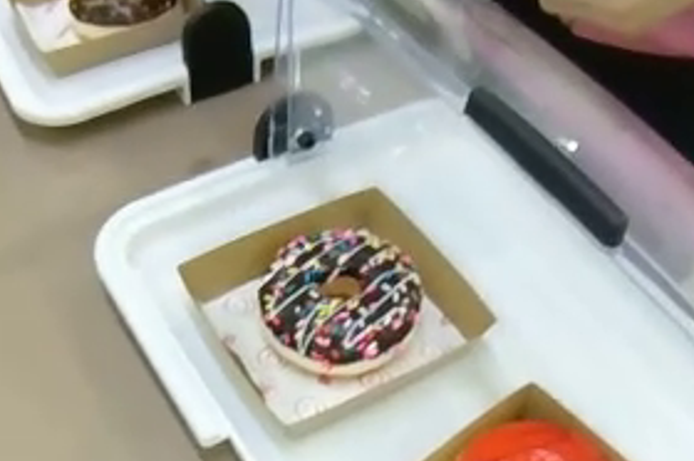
Could you tell me the width of the chocolate donut at (340, 293)?
90 mm
